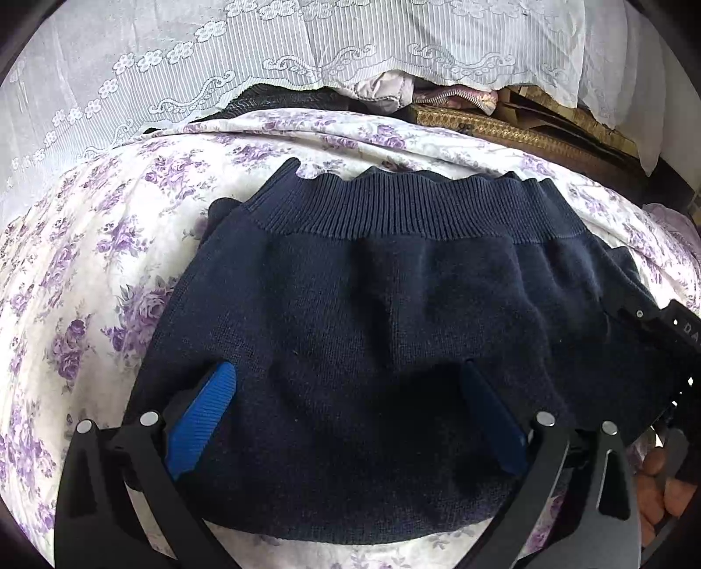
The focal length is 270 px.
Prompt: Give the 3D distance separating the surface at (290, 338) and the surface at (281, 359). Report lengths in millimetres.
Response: Just about 11 mm.

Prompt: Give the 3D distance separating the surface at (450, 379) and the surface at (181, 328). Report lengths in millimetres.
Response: Just about 122 mm.

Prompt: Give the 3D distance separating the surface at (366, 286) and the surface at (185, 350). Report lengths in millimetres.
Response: Just about 91 mm.

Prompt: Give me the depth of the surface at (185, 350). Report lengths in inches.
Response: About 4 in.

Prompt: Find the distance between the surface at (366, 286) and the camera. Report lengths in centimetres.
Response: Roughly 13 cm from the viewpoint.

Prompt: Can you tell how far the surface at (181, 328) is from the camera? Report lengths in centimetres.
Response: The surface at (181, 328) sits about 11 cm away.

